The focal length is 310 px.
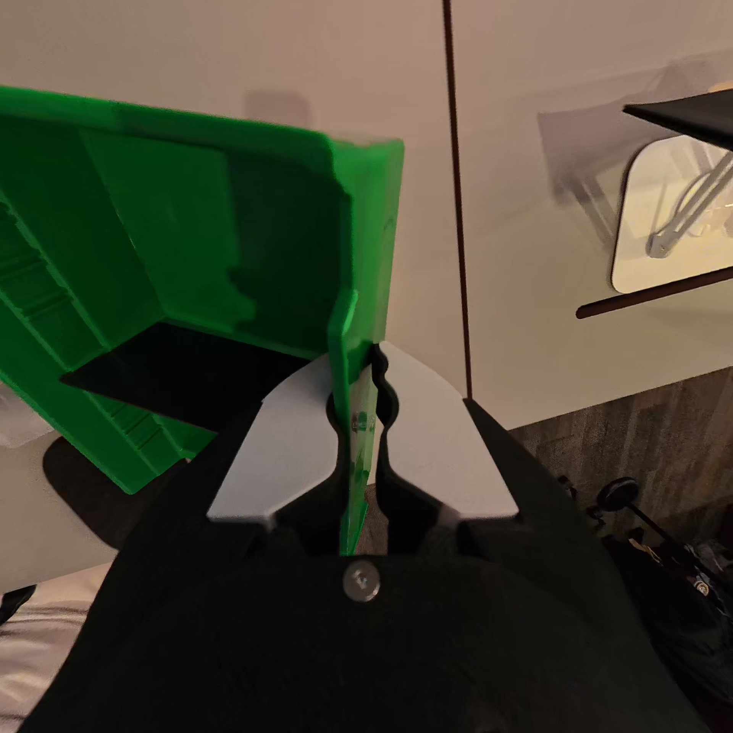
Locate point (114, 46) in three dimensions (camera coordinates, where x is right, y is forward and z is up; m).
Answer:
(-0.175, 0.213, 0.223)

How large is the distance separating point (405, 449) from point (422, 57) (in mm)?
320

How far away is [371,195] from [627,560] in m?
1.732

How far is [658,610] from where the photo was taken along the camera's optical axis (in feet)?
3.338

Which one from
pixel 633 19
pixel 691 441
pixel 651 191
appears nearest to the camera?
pixel 633 19

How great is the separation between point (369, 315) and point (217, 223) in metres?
0.118

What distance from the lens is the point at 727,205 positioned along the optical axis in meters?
0.378

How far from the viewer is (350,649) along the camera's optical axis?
43 mm

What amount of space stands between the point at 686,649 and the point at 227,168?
1613mm

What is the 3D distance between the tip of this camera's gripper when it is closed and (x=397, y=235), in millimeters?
199

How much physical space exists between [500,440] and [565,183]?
386 millimetres

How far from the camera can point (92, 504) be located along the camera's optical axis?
0.342m

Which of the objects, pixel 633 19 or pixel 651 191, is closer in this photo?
pixel 633 19

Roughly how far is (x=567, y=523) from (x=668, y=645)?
1.515 m

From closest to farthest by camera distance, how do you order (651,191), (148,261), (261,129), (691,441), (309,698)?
(309,698) < (261,129) < (148,261) < (651,191) < (691,441)

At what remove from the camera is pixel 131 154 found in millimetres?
161

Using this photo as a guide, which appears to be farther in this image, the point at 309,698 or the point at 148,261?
the point at 148,261

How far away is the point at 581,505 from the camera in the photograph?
69.00 inches

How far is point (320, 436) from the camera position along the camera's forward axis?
83 mm

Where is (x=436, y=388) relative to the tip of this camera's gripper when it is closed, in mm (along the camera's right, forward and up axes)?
(24, -44, -14)

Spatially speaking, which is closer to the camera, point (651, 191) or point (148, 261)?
point (148, 261)

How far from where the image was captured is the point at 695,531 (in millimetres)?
2113

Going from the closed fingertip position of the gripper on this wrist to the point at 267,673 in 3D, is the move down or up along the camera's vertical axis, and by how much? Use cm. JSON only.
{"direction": "down", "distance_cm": 4.8}

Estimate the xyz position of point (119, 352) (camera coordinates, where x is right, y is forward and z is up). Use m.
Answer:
(-0.164, 0.204, 0.009)

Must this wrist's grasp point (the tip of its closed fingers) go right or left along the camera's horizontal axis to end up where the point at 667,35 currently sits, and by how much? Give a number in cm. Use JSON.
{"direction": "right", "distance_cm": 29.2}

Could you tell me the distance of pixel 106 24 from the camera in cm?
20.8

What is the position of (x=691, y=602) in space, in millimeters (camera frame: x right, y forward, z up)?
(1062, 1004, -769)
